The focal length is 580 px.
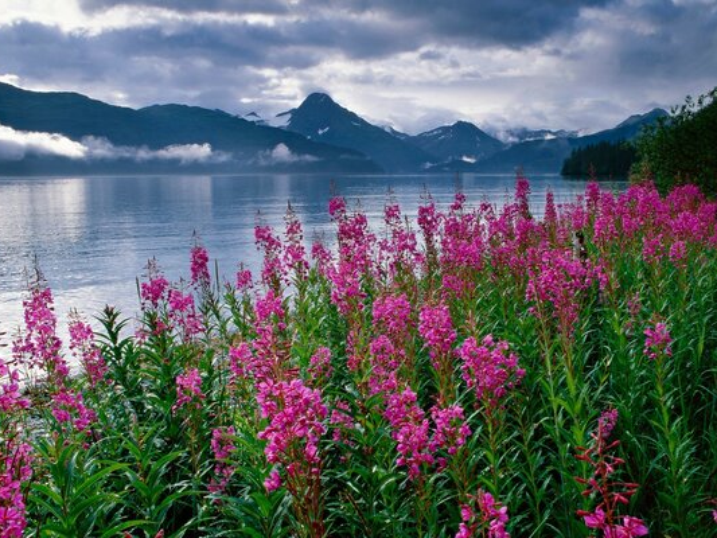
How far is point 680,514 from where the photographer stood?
4889 mm

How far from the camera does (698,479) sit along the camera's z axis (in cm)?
557

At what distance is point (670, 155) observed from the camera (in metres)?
29.3

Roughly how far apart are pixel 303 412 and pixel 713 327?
7852mm

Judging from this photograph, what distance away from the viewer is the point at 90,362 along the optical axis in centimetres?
730

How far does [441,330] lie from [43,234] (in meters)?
60.9

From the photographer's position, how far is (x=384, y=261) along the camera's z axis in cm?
1386

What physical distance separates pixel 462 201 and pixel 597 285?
5.00 metres

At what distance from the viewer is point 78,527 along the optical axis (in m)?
4.28

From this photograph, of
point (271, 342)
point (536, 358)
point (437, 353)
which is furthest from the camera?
point (536, 358)

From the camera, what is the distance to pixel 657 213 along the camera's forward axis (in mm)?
12883

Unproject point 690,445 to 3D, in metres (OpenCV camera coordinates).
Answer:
(3.60, 1.92, 6.35)

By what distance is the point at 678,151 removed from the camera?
2905 cm

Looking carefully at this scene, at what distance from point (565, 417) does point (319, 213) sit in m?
70.5

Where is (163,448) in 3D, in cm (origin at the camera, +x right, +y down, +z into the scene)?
(-220, 202, 647)

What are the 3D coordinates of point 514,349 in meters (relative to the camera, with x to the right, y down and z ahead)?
(1.94, 0.99, 7.23)

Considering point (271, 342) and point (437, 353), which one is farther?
point (437, 353)

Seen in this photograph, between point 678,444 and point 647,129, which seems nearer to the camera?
point 678,444

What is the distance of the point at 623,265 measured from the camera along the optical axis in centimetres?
1074

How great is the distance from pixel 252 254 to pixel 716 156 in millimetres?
27478

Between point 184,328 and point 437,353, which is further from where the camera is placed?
point 184,328

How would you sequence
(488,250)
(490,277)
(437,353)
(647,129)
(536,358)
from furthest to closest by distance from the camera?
(647,129) > (488,250) > (490,277) > (536,358) > (437,353)

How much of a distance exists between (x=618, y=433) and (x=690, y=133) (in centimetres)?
2766
